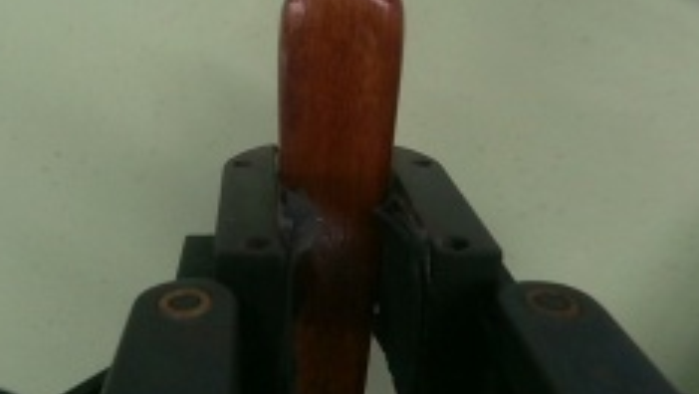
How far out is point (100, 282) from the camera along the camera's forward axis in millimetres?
146

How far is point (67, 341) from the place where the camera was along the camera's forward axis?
0.481 feet

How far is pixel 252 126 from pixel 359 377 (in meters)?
0.07

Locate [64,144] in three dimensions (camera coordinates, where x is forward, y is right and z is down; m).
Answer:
(0.147, -0.068, -0.012)

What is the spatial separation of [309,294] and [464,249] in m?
0.03

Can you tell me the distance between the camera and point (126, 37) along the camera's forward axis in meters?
0.15

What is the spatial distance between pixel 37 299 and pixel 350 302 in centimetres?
9.2

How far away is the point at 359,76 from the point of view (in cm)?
8.4

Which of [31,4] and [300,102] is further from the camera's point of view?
[31,4]

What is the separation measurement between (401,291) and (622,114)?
77mm

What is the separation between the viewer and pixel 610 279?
0.14 m

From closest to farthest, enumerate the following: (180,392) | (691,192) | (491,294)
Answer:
(180,392), (491,294), (691,192)

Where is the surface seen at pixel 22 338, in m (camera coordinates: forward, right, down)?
(0.148, -0.078, 0.034)

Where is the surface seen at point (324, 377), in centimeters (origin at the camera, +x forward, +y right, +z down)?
(9.7, -0.4, 2.7)

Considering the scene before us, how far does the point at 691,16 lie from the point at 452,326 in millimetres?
95

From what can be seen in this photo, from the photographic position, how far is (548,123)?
0.455ft

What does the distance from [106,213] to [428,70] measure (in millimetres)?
80

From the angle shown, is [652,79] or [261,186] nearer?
[261,186]

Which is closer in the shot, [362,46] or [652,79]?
[362,46]

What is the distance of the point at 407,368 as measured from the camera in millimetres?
82

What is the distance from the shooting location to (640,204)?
0.14m

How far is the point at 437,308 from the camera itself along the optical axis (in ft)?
0.26

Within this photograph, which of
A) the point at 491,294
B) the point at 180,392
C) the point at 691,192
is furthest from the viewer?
the point at 691,192
